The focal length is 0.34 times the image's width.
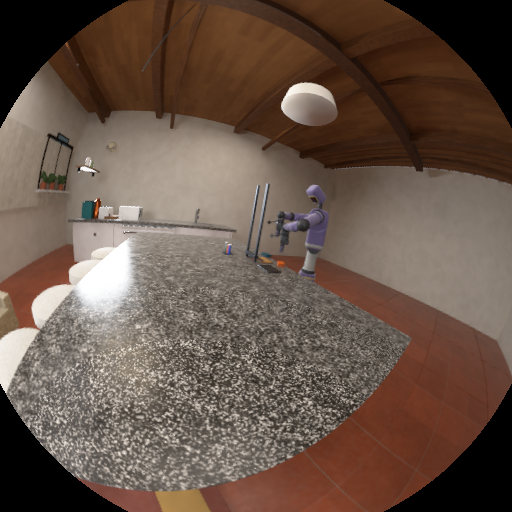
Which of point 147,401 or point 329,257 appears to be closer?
point 147,401

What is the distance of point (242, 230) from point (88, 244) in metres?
4.562

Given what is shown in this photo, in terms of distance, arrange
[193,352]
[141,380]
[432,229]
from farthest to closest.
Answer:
1. [432,229]
2. [193,352]
3. [141,380]

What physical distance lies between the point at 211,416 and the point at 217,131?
19.652 feet

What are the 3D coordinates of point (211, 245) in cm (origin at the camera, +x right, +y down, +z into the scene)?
(-43.6, -10.3, 164.7)

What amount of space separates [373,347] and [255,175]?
576.5 centimetres

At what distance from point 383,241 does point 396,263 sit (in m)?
0.938

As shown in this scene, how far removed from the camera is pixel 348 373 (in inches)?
13.41

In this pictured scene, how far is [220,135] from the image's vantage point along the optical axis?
4418 mm

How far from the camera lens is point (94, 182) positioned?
10.135ft

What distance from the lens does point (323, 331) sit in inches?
21.29

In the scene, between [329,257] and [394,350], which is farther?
[329,257]

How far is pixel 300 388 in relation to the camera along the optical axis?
0.985 ft

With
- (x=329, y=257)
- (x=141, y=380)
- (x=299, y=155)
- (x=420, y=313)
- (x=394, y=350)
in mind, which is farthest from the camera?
(x=329, y=257)

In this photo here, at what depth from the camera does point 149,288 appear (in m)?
0.611

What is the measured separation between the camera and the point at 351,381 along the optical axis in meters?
0.311

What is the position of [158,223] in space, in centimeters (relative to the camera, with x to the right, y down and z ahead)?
(-196.2, -65.4, 304.5)

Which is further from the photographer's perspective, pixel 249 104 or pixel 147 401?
pixel 249 104

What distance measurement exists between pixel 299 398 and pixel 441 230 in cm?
627.5

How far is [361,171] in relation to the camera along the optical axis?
18.409ft

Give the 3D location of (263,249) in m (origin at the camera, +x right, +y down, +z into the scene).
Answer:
(0.274, -0.237, 6.279)

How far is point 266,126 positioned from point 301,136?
1.173 meters

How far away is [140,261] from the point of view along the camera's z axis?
2.844ft
